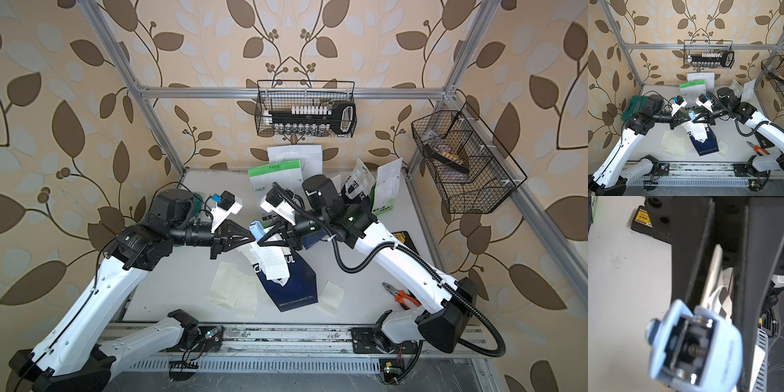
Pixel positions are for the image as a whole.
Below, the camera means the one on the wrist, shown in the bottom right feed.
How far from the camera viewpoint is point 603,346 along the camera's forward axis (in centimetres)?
44.1

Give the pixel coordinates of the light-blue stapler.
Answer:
[693, 352]

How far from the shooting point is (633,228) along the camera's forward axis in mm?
629

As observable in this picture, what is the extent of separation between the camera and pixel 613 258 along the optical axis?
55.5 centimetres

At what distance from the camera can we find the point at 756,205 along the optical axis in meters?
0.109

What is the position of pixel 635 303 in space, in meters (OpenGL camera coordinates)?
(-0.116, -0.017, -0.512)

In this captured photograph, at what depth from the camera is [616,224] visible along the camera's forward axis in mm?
624

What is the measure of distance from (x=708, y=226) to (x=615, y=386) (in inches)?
14.86

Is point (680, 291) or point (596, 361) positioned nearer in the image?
point (680, 291)

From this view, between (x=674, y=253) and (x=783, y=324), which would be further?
(x=783, y=324)

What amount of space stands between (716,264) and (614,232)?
55.1 centimetres

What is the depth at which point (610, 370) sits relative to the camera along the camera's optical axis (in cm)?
42.4

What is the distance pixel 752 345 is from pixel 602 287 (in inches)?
17.87

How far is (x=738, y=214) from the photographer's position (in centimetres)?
11.9

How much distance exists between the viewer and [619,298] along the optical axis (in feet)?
1.659

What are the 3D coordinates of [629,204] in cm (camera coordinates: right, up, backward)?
(-17.8, 26.3, -68.6)
